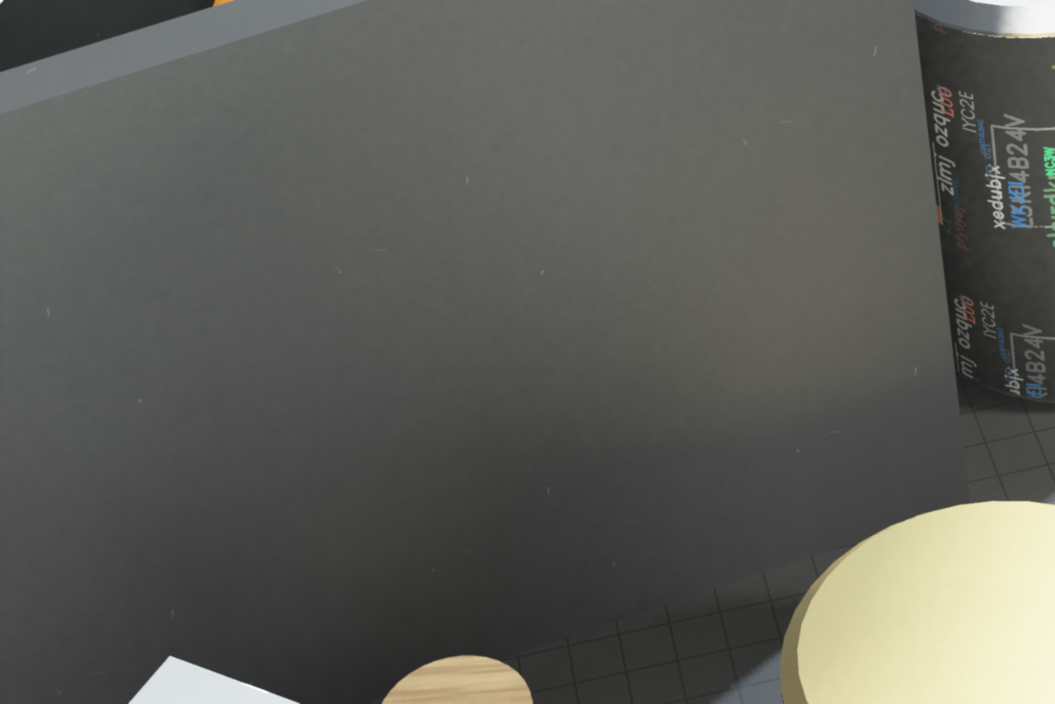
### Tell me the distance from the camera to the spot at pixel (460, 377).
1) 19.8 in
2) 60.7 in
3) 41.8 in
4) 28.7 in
1)

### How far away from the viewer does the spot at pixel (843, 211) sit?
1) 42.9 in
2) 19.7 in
2)

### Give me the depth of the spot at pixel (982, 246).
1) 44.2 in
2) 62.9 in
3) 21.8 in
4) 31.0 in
3)

